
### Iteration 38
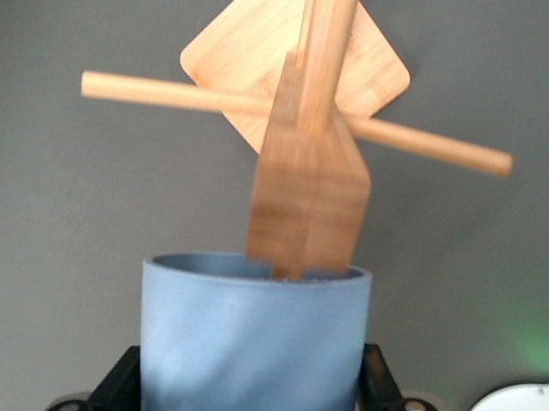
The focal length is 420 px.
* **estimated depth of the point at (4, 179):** 471 mm

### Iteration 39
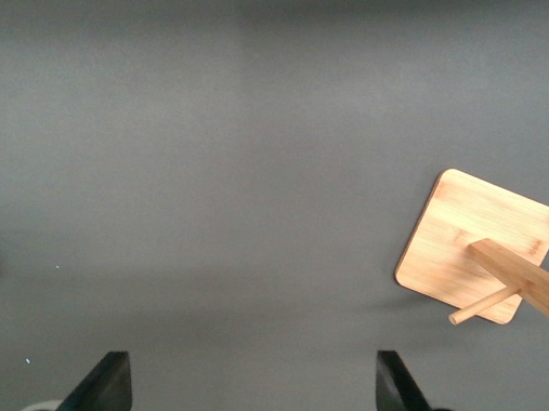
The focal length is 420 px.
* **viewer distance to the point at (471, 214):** 528 mm
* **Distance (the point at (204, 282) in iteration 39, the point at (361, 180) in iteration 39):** 252 mm
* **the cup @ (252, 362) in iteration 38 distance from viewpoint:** 104 mm
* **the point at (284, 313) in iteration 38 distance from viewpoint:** 104 mm
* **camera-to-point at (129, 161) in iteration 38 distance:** 459 mm
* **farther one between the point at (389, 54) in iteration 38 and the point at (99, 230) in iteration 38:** The point at (99, 230) in iteration 38
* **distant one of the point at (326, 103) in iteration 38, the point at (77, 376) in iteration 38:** The point at (77, 376) in iteration 38
